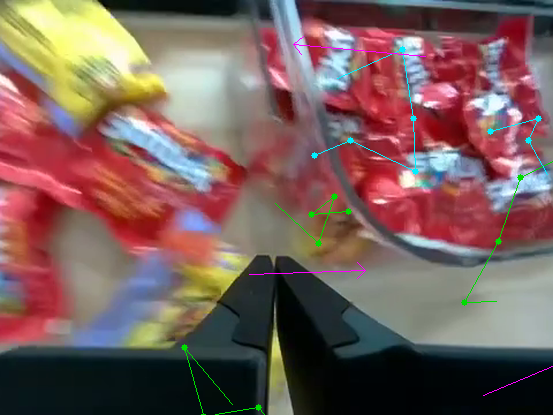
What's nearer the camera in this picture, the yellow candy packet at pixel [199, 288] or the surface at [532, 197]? The yellow candy packet at pixel [199, 288].
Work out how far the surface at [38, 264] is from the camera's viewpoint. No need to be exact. 0.14 m.
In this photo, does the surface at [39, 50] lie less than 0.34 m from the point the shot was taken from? Yes.
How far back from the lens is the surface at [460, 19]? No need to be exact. 0.28 m.
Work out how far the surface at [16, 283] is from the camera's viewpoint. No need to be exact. 0.13 m.
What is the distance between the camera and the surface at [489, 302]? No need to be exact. 0.22 m.
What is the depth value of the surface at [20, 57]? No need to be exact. 0.16 m.
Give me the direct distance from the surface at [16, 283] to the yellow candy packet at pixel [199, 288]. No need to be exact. 0.07 m.
